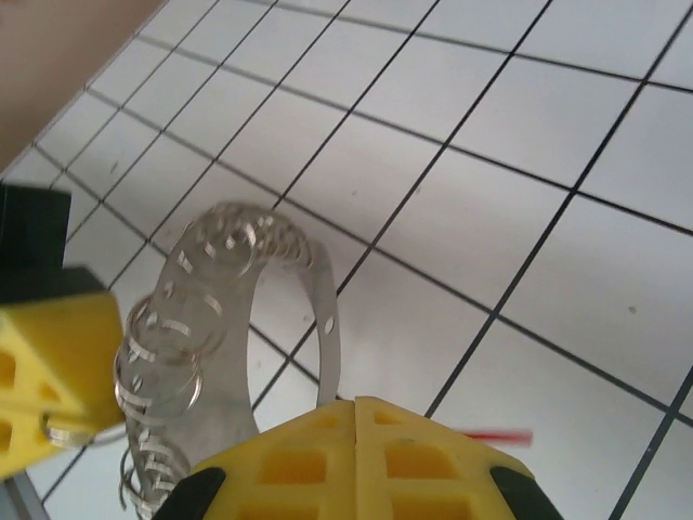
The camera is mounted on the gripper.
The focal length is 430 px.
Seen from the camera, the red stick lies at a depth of 0.23 m.
